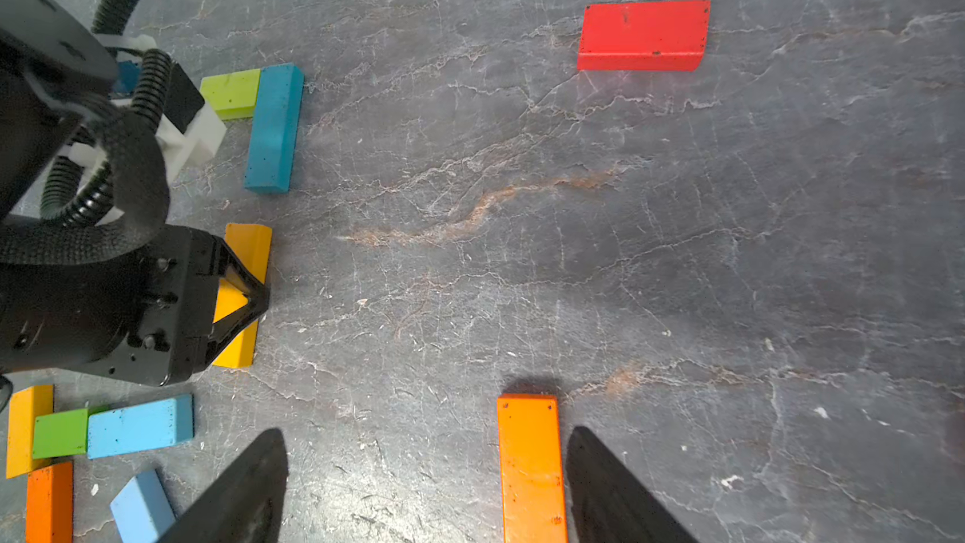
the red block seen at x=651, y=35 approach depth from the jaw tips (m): 0.167
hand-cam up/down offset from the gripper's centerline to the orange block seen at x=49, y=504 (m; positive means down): 0.203
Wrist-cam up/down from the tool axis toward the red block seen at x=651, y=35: up
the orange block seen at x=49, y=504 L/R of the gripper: left
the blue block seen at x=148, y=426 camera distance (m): 0.266
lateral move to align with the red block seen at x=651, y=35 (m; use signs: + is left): -0.118
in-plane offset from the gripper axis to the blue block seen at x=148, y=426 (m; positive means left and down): 0.195, 0.139
